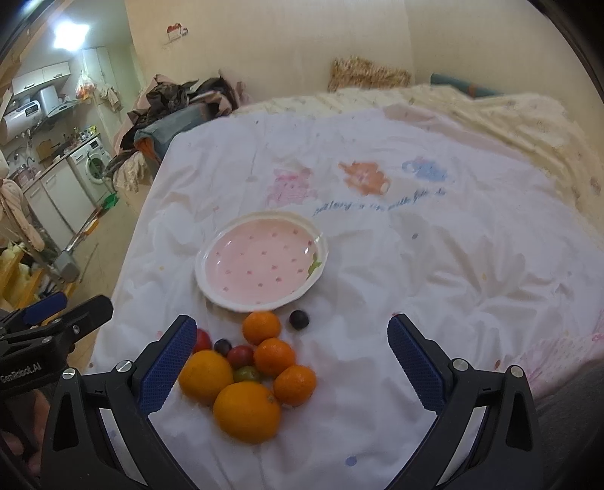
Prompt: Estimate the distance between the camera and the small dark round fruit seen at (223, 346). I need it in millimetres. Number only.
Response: 251

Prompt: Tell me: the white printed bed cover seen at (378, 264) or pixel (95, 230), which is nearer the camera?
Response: white printed bed cover seen at (378, 264)

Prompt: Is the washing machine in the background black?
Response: No, the washing machine in the background is white.

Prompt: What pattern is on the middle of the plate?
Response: Darker pink dots

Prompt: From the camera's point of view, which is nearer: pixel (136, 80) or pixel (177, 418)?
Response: pixel (177, 418)

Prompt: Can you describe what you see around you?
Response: I'm looking down at a bed with a pale printed cover, where a plate sits near a cluster of round fruit, and gripper fingers reach in from the bottom. A dark pile of clothes or fabric lies at the far left corner of the bed. Beyond it on the left is a kitchen area with a washing machine and cabinets.

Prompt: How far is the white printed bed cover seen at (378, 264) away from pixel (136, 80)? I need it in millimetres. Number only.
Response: 4016

